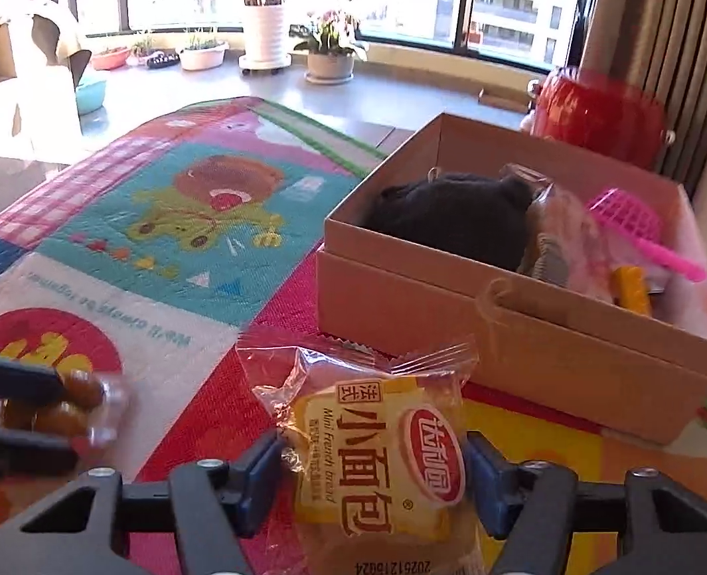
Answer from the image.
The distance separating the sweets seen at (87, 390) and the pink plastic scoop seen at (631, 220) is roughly 32.5 centimetres.
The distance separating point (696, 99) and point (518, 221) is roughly 87.6 centimetres.
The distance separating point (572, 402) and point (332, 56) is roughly 257.2 centimetres.
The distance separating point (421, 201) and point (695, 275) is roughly 14.9 centimetres.
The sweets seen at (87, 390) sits 19.1 centimetres from the camera.
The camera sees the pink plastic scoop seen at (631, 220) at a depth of 28.6 centimetres.
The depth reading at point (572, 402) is 21.4 centimetres.
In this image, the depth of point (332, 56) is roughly 243.1 centimetres.
